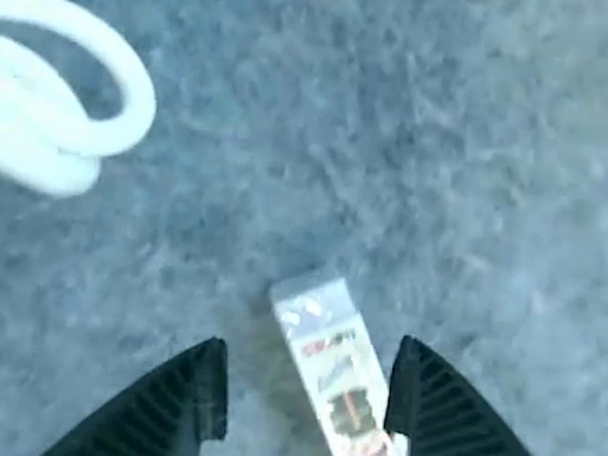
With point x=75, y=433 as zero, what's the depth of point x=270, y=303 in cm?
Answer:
5.2 cm.
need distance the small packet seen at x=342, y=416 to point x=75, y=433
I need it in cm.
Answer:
6.2 cm.
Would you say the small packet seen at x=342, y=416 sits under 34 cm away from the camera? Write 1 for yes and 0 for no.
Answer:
1
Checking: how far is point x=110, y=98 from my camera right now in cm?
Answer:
13.7 cm.
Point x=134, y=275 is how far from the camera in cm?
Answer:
14.3 cm.
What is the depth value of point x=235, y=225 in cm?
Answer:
14.4 cm.
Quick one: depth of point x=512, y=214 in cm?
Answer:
15.0 cm.
